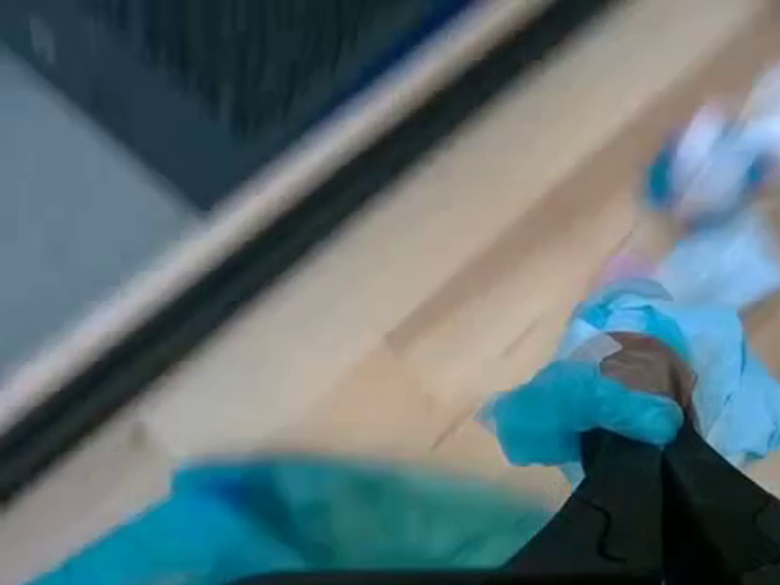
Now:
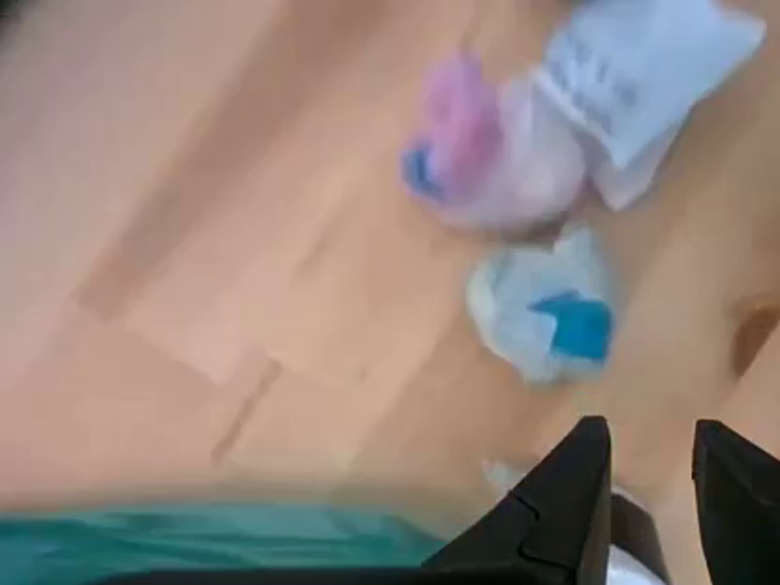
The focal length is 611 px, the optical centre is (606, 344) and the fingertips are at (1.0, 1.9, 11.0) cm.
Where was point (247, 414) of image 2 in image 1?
[451, 430]
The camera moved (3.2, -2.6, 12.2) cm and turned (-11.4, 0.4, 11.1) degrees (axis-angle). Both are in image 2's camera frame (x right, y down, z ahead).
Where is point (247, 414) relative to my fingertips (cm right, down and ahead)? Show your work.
Same point in image 1: (451, 430)
Lens distortion: small
Corrected for the turn = (451, 430) rotated by (11.4, -0.4, -11.1) degrees = (456, 337)
Shift in x = 456 - 247 = 209 px
Pixels from centre = 456 - 606 = -150 px
Depth = (focal length × move right - pixels from centre × move ahead) / shift = (611 × 3.2 - (-150) × 12.2) / 209 = (1955.2 - (-1830)) / 209 = 3785.2 / 209 = 18.1 cm
Right of the camera = (x - centre x) × depth / focal length = (247 - 606) × 18.1 / 611 = -10.6 cm
Down from the camera = (y - centre y) × depth / focal length = (414 - 344) × 18.1 / 611 = 2.1 cm
From the fingertips = (right, down, depth) - fingertips = (-10.6, 2.1, 18.1) - (1.0, 1.9, 11.0) = (-11.6, 0.2, 7.1) cm
Would closing now pinch that exact spot? no
